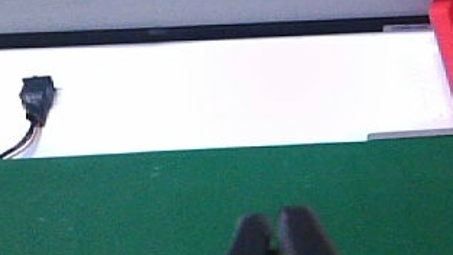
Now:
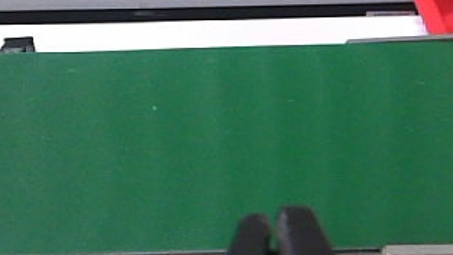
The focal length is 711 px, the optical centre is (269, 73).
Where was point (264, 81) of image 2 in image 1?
[290, 197]
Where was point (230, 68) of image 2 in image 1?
[256, 178]
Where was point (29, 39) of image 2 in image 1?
[47, 79]
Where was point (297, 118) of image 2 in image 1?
hidden
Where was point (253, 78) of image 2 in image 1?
[279, 193]
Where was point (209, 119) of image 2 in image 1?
hidden
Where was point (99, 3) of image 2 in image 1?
[112, 23]
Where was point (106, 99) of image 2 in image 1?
[138, 223]
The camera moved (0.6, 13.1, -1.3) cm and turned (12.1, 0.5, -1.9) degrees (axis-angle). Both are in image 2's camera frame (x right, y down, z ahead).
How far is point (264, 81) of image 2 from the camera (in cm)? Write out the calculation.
In image 1: (290, 197)
Lens distortion: small
Corrected for the turn = (290, 197) rotated by (-12.1, -0.5, 1.9) degrees = (278, 361)
Disparity in y = 361 - 81 = 280 px
Pixels from centre = 361 - 73 = 288 px
Depth = (focal length · move down - pixels from centre · move ahead) / disparity = (711 · 13.1 - 288 · (-1.3)) / 280 = (9314.1 - (-374.4)) / 280 = 9688.5 / 280 = 34.6 cm
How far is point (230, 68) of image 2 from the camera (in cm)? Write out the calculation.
In image 1: (256, 178)
Lens distortion: small
Corrected for the turn = (256, 178) rotated by (-12.1, -0.5, 1.9) degrees = (243, 338)
Disparity in y = 338 - 68 = 270 px
Pixels from centre = 338 - 73 = 265 px
Depth = (focal length · move down - pixels from centre · move ahead) / disparity = (711 · 13.1 - 265 · (-1.3)) / 270 = (9314.1 - (-344.5)) / 270 = 9658.6 / 270 = 35.8 cm
